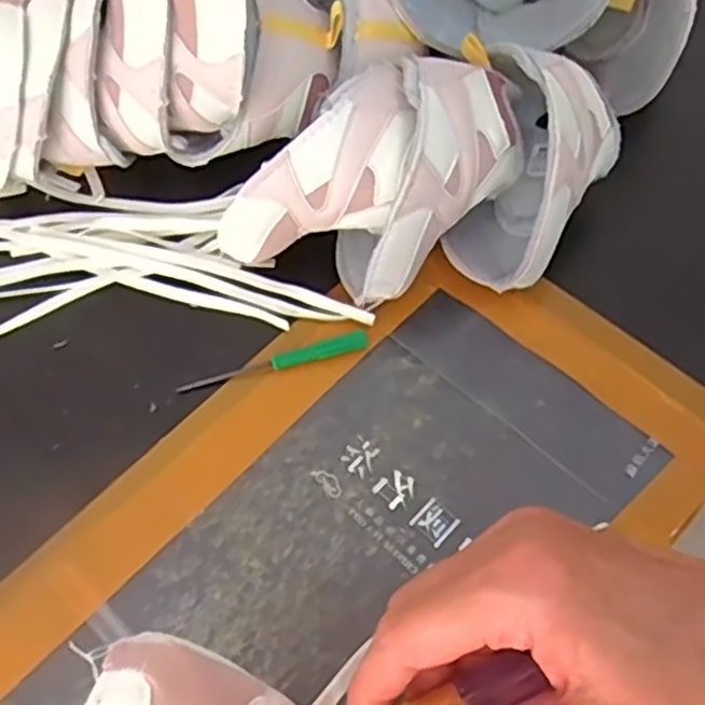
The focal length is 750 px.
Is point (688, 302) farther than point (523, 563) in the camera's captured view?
Yes

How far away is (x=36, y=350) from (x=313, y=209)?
16.4 cm

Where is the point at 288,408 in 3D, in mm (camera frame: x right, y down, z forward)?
(-32, 27, 371)

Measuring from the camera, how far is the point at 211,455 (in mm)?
361

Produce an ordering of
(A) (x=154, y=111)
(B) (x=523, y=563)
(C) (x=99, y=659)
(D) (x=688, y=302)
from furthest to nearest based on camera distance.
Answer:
(D) (x=688, y=302) → (A) (x=154, y=111) → (C) (x=99, y=659) → (B) (x=523, y=563)

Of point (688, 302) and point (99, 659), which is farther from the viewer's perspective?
point (688, 302)

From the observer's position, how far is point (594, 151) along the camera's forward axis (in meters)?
0.38

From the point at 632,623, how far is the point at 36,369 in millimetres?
312

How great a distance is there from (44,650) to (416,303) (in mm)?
239

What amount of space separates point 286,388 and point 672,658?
0.729 feet

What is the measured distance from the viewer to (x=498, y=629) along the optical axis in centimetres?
20.3

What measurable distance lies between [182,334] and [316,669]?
0.18m

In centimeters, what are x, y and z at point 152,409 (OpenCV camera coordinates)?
(-10.1, 2.9, 38.0)

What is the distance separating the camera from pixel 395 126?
35.8cm

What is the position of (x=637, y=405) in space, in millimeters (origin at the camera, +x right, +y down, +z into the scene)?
(138, 26, 366)

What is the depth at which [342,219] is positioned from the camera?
37.7 cm

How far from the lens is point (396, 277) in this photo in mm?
375

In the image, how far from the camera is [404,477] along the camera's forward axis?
0.35 metres

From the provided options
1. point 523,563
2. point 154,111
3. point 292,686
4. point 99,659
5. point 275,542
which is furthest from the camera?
point 154,111

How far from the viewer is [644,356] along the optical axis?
0.38m

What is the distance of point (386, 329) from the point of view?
39.1 cm

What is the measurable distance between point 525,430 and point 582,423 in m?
0.03
